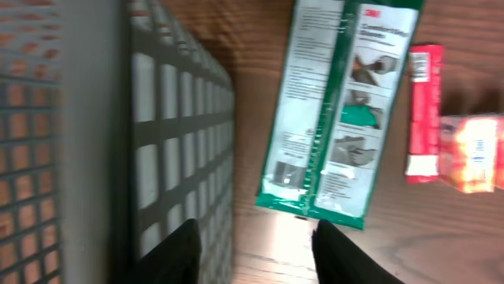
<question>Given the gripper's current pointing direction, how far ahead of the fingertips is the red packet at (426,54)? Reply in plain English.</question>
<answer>Projected onto the approach axis, the distance from the fingertips to the red packet at (426,54) comes to 22.4 centimeters.</answer>
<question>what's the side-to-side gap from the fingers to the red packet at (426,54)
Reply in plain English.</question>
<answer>Seen from the wrist camera, the red packet at (426,54) is offset from the fingertips by 19.1 centimeters right.</answer>
